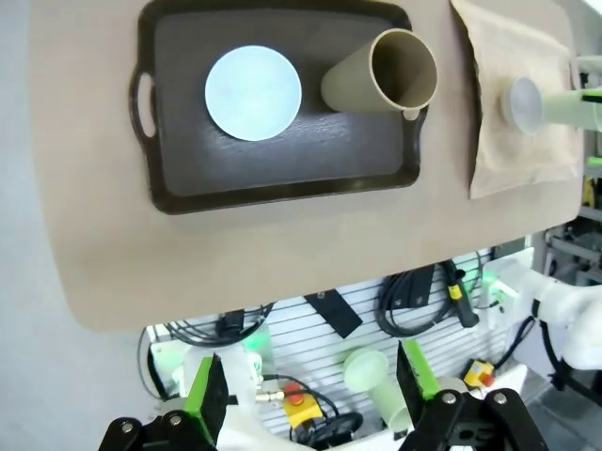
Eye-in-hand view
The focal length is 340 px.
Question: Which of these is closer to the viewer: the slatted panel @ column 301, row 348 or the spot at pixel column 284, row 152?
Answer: The spot at pixel column 284, row 152.

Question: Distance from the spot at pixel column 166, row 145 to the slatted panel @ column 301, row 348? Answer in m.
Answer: 0.51m.

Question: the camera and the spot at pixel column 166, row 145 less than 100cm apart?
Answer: Yes.

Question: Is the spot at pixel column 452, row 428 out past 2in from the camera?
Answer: Yes.

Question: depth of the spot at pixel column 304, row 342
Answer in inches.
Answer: 28in.

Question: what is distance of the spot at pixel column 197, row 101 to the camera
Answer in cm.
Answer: 41cm.

